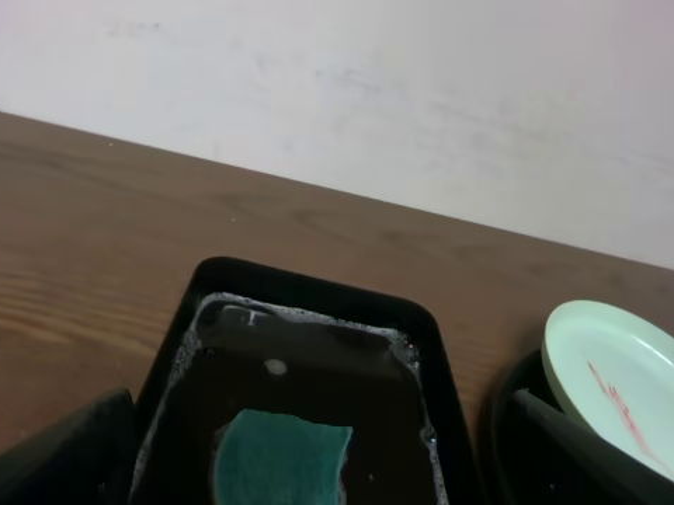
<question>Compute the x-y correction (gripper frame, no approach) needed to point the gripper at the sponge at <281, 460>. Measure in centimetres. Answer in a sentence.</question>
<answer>Aligning the claw with the sponge at <281, 460> in the tool frame takes 2.1 cm to the left and 14.4 cm down.</answer>
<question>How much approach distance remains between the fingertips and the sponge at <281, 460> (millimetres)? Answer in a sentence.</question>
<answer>The gripper's remaining advance to be level with the sponge at <281, 460> is 107 mm.</answer>
